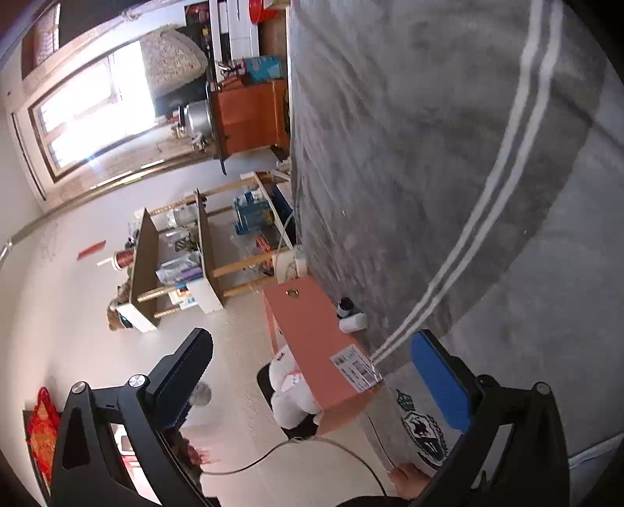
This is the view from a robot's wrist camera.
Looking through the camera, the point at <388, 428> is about 0.377 meters away.
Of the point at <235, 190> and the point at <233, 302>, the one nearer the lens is the point at <233, 302>.
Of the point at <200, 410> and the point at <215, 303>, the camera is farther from the point at <215, 303>.
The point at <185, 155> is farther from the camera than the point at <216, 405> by 0.621 meters.
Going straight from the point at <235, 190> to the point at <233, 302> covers 0.716 meters.
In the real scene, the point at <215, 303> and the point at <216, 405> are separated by 0.364 meters, point to point.
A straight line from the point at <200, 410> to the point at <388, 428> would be 0.573 meters long.
